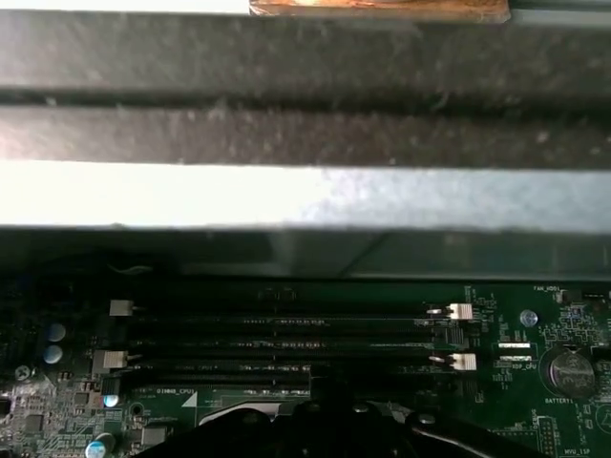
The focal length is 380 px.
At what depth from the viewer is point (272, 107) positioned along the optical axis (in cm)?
3.1

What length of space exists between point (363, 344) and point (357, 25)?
155 mm

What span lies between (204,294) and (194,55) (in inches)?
6.04

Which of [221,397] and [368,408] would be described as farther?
[221,397]

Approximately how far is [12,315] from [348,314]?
15.2cm

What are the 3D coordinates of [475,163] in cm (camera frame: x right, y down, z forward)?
(1.4, -0.6, 3.1)

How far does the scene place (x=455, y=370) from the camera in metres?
0.160

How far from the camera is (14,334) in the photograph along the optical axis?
0.548 ft

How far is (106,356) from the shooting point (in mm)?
148

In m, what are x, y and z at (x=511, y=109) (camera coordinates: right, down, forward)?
(0.017, -0.010, 0.031)

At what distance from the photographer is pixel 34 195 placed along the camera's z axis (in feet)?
0.096

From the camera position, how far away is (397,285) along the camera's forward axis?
0.581ft

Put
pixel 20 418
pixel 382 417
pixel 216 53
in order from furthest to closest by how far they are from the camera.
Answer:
pixel 20 418 → pixel 382 417 → pixel 216 53

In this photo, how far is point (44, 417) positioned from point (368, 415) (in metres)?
0.144

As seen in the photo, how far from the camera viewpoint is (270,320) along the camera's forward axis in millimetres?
171

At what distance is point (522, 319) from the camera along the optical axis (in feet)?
0.579

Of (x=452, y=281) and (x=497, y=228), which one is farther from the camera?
(x=452, y=281)
